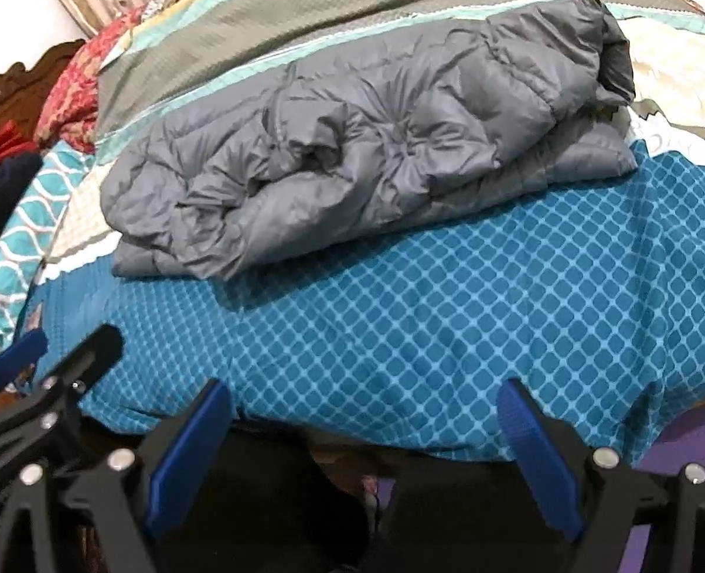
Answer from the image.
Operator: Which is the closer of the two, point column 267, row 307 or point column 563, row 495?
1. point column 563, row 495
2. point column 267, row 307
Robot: 1
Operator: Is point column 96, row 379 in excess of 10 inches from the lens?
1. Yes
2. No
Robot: 2
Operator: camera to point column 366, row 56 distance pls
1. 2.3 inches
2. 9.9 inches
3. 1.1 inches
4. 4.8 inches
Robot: 2
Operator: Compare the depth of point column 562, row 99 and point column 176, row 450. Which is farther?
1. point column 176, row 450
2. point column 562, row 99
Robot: 2
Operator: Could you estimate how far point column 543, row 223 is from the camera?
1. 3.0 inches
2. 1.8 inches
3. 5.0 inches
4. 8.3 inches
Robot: 4
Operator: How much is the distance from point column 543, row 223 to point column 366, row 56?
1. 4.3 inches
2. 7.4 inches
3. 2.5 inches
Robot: 2
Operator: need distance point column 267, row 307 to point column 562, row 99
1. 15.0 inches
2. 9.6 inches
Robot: 2
